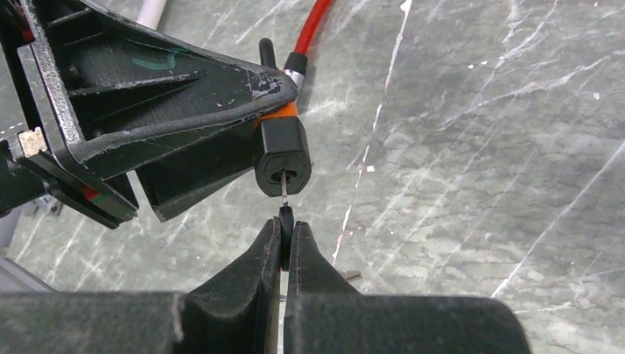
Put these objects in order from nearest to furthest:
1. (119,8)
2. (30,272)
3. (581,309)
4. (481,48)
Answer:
1. (581,309)
2. (481,48)
3. (30,272)
4. (119,8)

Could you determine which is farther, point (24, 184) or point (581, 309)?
point (581, 309)

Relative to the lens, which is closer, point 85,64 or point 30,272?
point 85,64

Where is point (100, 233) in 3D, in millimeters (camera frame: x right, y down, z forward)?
(-273, 73, 479)

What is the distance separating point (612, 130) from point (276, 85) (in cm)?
26.3

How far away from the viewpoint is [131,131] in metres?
0.126

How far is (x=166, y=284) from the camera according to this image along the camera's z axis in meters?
0.416

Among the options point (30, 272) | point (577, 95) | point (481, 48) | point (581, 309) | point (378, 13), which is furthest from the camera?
point (30, 272)

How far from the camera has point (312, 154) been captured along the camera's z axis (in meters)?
0.374

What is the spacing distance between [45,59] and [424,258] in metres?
0.282

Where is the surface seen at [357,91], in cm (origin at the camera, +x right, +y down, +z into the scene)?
(4.3, -8.2, 36.8)

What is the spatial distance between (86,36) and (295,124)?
8.9cm

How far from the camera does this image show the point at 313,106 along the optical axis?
38.5 centimetres

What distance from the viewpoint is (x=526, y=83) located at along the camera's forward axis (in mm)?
308

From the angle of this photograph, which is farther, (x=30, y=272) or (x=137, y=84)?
(x=30, y=272)

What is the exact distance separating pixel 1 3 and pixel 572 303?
14.23 inches

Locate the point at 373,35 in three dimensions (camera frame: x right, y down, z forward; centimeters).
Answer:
(5.9, -13.8, 37.4)

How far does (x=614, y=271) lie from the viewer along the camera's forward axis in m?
0.260

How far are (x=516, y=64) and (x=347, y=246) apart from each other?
0.678 feet

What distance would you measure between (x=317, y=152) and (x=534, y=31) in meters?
0.209

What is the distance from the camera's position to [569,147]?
28.6 centimetres

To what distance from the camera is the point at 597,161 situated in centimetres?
27.7

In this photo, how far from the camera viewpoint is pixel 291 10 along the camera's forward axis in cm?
42.2
